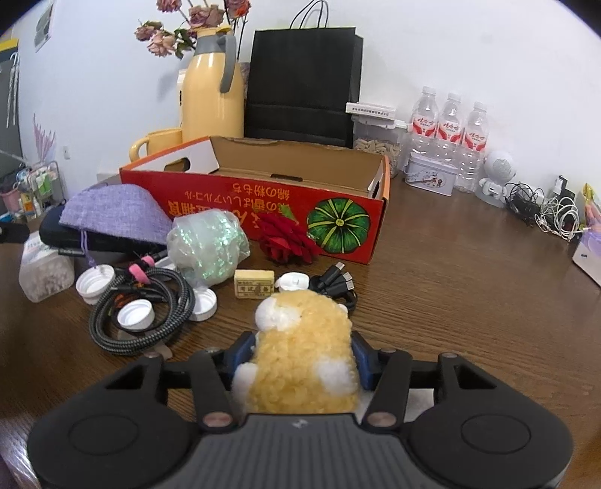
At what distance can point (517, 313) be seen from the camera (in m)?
0.228

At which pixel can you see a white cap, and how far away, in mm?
(292,281), 229 mm

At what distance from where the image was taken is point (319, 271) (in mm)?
260

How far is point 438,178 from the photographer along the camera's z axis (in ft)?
1.637

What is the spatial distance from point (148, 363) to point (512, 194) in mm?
742

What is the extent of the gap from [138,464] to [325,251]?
25.3cm

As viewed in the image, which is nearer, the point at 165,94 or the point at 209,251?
the point at 209,251

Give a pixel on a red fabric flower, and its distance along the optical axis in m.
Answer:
(287, 242), 0.241 m

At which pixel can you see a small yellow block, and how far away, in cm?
(253,283), 21.4 cm

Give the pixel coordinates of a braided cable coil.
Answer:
(183, 307)

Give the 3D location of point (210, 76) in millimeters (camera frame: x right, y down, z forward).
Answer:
(-178, -385, 434)

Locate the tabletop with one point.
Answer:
(469, 285)

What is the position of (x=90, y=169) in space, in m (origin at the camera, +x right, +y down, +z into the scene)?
(-1.097, -0.533, 1.075)

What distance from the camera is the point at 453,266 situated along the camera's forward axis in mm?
291

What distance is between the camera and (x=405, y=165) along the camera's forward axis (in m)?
0.581

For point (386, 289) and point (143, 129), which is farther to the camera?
point (143, 129)

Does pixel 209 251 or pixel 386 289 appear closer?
pixel 209 251

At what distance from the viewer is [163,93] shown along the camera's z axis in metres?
0.737

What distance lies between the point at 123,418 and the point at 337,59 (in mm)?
633

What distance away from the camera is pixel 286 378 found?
9.4cm

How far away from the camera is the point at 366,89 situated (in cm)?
56.3

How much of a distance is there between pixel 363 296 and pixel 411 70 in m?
0.595

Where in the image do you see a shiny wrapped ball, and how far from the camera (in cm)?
[209, 246], 20.3 cm
